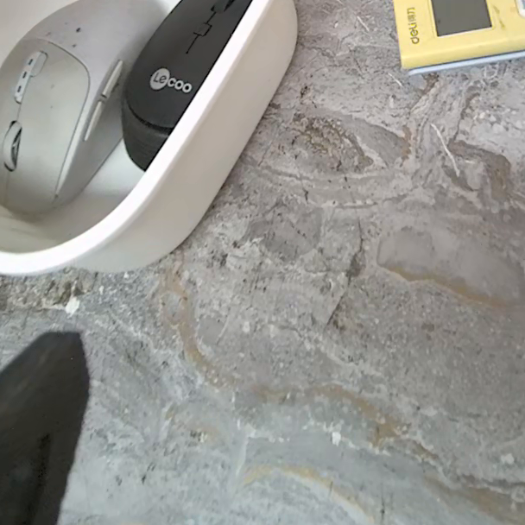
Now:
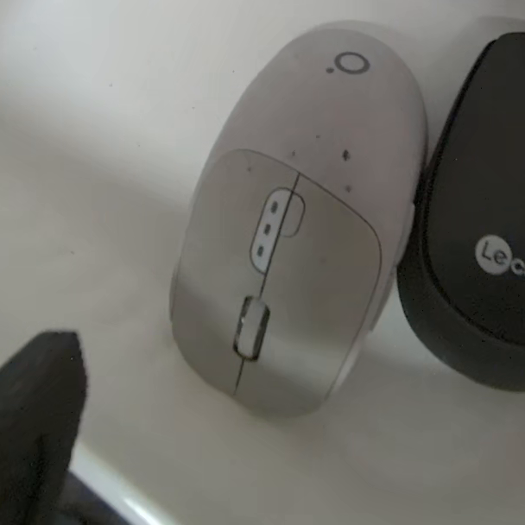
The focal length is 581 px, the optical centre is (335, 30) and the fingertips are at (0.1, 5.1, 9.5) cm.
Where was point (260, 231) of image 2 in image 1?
[20, 77]
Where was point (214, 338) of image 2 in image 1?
out of view
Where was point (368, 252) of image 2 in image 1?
[80, 80]
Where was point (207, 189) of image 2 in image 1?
[2, 70]
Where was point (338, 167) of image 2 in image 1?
[71, 35]
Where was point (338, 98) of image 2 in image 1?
[88, 7]
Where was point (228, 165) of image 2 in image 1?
[15, 52]
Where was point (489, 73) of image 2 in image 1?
out of view
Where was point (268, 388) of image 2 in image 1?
[23, 189]
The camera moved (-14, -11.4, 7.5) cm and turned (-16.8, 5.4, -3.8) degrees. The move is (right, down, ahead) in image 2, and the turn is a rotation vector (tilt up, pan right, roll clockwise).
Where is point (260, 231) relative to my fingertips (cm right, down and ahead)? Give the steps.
In image 1: (20, 77)
Lens distortion: small
Without the rotation = (20, 77) rotated by (16.8, -5.4, 3.8) degrees = (-61, -123)
Parallax in y = -123 - 231 = -354 px
Pixels from centre = -123 - 30 = -153 px
Depth = (focal length · move down - pixels from centre · move ahead) / parallax = (581 · (-11.4) - (-153) · 7.5) / (-354) = (-6623.4 - (-1147.5)) / (-354) = -5475.9 / (-354) = 15.5 cm
Right of the camera ≈ -2.0 cm
Down from the camera ≈ 5.0 cm
From the fingertips = (right, down, depth) - fingertips = (-2.0, 5.0, 15.5) - (0.1, 5.1, 9.5) = (-2.1, -0.1, 6.0) cm
Between the fingers? no
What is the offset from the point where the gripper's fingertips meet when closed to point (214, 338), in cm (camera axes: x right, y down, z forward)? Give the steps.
In image 1: out of view, so can't triangulate
Depth by eye ≈ 16.7 cm
Right of the camera ≈ -3.5 cm
Down from the camera ≈ 8.3 cm
From the fingertips = (right, down, depth) - fingertips = (-3.5, 8.3, 16.7) - (0.1, 5.1, 9.5) = (-3.6, 3.2, 7.2) cm
Between the fingers? no
